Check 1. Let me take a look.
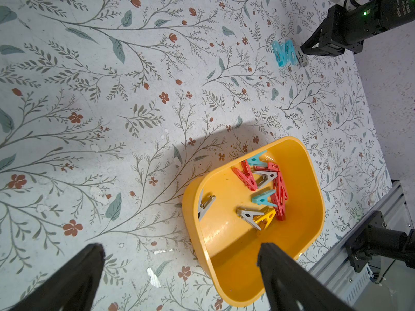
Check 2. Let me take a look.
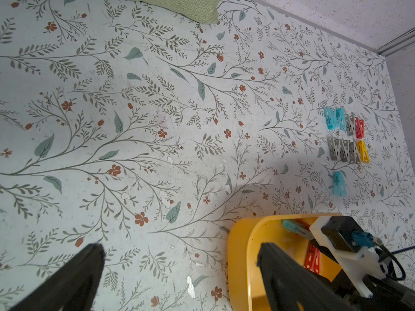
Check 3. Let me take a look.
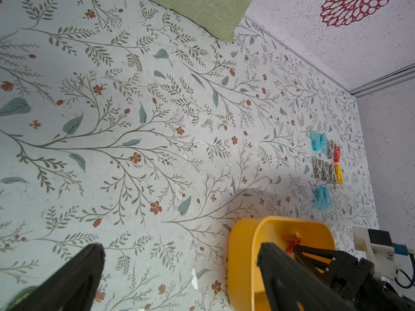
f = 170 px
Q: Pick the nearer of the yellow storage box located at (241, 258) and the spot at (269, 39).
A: The closer one is the yellow storage box located at (241, 258).
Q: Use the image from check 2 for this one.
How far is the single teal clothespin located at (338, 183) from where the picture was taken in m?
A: Maybe 0.489 meters.
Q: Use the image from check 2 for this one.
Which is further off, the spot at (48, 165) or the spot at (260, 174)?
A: The spot at (260, 174), by depth.
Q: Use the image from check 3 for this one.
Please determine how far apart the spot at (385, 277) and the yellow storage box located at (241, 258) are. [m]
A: Best guess: 0.224 meters.
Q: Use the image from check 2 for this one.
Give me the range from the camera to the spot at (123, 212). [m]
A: 0.240 meters or so.
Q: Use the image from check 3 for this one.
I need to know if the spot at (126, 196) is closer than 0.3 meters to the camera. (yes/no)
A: Yes.
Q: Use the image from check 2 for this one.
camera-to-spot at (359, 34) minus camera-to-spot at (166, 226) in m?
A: Something like 0.425 meters.
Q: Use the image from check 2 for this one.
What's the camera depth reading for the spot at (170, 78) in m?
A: Looks like 0.309 meters.
